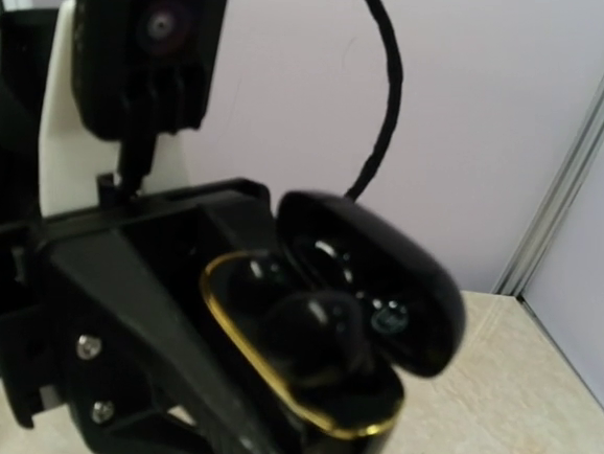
Input: Which is farther out, the surface at (536, 208) or the surface at (548, 70)?
Output: The surface at (536, 208).
Input: Can you tell how far the surface at (108, 379) is from the camera, in centimetres? Round it.
Output: 14 centimeters.
Input: Quick one: depth of the surface at (234, 450), in centimetres? Round it.
Output: 10 centimeters.
